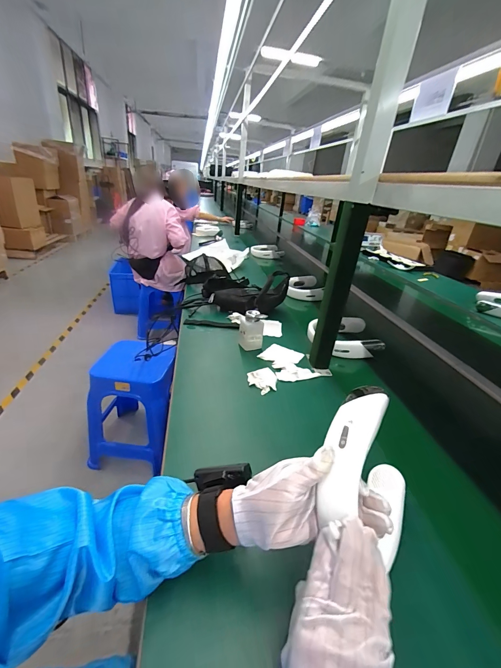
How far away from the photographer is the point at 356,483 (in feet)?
0.966

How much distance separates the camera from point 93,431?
48.15 inches

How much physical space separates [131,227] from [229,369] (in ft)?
5.653

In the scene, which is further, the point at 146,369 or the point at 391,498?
the point at 146,369

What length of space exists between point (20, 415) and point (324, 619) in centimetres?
180.3

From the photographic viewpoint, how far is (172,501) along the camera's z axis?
0.336 meters

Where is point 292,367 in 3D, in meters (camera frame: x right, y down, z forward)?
(0.106, 0.084, 0.741)

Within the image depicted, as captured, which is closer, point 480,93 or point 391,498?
point 391,498

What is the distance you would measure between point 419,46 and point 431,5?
0.165 meters

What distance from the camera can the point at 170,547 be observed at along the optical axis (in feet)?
0.999

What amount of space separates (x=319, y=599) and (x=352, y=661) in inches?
1.60

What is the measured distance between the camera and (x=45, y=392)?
1668 mm

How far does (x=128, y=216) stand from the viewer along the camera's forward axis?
6.568 ft

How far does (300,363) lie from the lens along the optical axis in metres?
0.770

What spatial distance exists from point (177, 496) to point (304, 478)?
15.5 cm

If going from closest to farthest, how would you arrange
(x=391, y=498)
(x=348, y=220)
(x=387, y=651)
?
(x=387, y=651)
(x=391, y=498)
(x=348, y=220)

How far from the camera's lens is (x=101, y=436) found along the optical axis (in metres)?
1.238

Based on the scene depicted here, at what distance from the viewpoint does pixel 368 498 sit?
0.298m

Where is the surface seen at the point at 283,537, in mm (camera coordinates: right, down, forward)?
(33, 206, 297)

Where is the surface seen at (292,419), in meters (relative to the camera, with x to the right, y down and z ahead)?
(0.091, 0.185, 0.638)

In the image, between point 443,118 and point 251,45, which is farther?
point 251,45

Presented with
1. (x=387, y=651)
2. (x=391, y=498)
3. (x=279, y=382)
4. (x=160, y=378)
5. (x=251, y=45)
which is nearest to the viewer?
(x=387, y=651)

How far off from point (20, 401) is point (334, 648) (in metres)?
1.911
